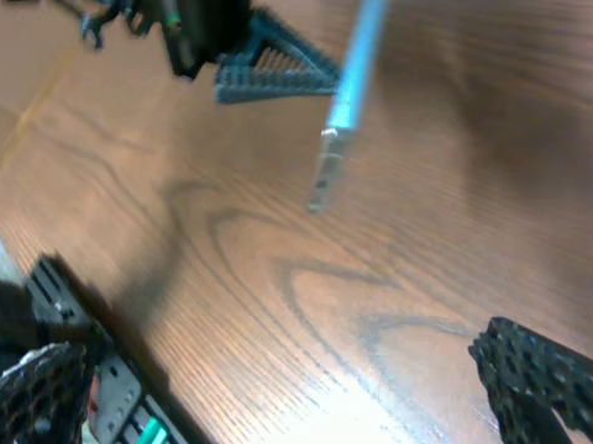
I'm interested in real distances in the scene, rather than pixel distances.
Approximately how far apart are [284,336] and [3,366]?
0.23 metres

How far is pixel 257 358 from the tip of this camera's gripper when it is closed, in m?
0.27

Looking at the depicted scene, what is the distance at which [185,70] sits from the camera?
234mm

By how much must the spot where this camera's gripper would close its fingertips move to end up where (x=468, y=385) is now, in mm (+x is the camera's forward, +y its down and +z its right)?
(181, 75, 122)

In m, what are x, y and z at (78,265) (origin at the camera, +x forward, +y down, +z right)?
(0.522, 0.059, -0.296)

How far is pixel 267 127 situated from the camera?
0.45 meters

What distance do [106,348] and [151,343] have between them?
0.04 meters

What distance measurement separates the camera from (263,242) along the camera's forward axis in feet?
1.29

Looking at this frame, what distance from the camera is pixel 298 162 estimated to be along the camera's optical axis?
40.8 cm

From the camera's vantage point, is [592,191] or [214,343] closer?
[592,191]

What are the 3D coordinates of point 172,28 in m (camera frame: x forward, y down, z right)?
(0.202, -0.100, -0.064)

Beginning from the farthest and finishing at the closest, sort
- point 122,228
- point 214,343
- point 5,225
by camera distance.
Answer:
point 5,225 > point 122,228 > point 214,343

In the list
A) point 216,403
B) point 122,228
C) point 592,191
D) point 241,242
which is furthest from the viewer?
point 122,228

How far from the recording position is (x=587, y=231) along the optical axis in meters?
0.28

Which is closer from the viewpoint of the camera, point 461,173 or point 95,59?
point 461,173

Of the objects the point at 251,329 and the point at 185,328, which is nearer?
the point at 251,329

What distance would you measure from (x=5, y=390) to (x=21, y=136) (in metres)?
0.87

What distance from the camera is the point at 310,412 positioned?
317mm

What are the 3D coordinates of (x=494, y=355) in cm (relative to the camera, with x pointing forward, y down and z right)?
(9.2, 3.0, 4.4)

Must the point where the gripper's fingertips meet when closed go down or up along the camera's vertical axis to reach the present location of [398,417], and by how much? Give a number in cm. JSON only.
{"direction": "down", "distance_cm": 10.4}

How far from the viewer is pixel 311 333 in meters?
0.34

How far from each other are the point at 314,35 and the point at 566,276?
35.0 cm

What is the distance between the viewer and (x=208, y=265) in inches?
16.37

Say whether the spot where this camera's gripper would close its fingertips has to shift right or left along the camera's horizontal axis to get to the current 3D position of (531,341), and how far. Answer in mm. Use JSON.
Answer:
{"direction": "right", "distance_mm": 54}

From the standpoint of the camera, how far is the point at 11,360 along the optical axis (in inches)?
12.51

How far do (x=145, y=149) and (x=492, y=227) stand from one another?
1.428ft

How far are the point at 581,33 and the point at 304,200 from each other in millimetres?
255
